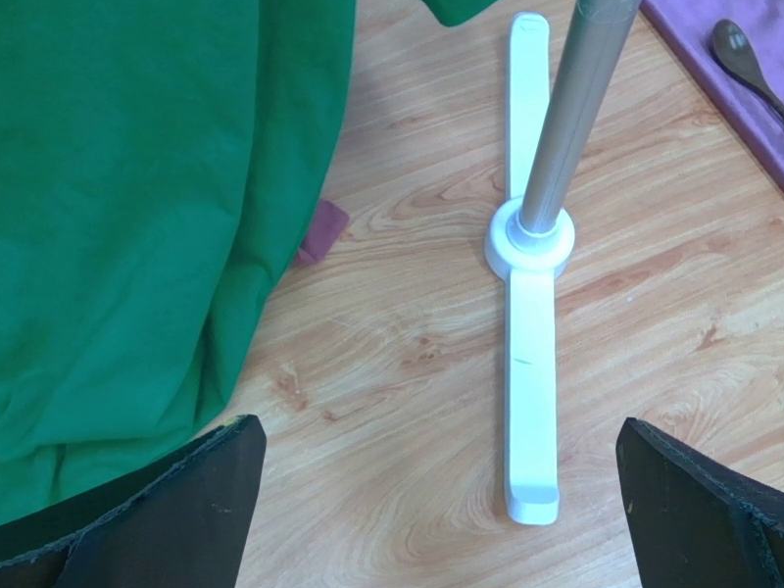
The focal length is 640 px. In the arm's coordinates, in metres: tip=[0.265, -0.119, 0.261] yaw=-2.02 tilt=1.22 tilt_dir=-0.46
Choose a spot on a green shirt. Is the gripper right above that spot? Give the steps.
Green shirt: at (27, 188)
Spot straight below the gripper: (425, 525)
Error right in the image ≈ -0.183 m
Error up in the image ≈ 0.131 m
Image right, in the arm's axes = (cos(yaw), sin(yaw)) = (cos(-2.02), sin(-2.02)) = (-0.434, -0.901)
Image up, in the arm's axes = (-sin(yaw), cos(yaw)) = (0.901, -0.434)
Move = error right × image right + error up × image up = -0.183 × (-0.434, -0.901) + 0.131 × (0.901, -0.434) = (0.197, 0.108) m
Target = tip + move = (0.265, -0.119) + (0.197, 0.108) = (0.462, -0.011) m
Distance to move = √(0.197² + 0.108²) = 0.225 m
Lined up (within 0.02 m)? 0.225 ≥ 0.02, so no
